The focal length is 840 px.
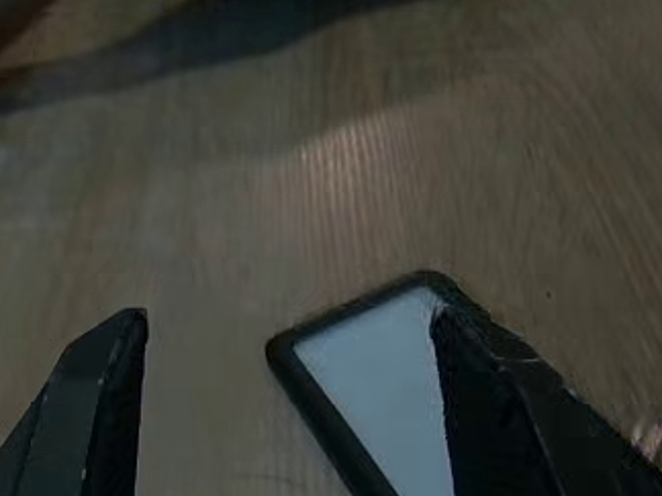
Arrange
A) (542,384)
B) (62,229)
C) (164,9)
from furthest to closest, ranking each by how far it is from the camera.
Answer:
1. (164,9)
2. (62,229)
3. (542,384)

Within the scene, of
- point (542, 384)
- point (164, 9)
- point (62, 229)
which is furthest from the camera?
point (164, 9)

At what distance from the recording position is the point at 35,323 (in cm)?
26.6

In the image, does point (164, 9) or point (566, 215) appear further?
point (164, 9)

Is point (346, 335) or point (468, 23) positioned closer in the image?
point (346, 335)

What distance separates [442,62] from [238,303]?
154 millimetres

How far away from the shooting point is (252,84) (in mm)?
360

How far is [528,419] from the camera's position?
0.08 meters

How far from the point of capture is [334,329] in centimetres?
24.5

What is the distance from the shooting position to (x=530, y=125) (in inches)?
12.42

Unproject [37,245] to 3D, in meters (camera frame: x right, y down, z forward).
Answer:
(-0.108, -0.001, 0.296)

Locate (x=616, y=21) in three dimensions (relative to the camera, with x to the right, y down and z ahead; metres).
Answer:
(0.120, -0.097, 0.367)

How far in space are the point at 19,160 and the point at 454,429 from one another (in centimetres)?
28.3

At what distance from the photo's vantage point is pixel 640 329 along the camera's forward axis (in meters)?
0.24

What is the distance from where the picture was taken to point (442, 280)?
0.838 feet

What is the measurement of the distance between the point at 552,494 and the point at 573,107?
0.872 feet

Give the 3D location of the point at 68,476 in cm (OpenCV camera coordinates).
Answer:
(-2.4, 2.1, 7.3)

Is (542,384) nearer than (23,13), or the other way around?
(542,384)

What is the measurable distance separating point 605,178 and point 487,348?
0.689ft

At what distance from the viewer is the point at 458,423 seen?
10.3 cm

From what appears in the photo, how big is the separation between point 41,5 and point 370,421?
26.8 centimetres

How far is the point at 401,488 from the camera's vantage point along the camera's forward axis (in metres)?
0.21

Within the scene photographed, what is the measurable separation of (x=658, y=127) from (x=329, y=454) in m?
0.17
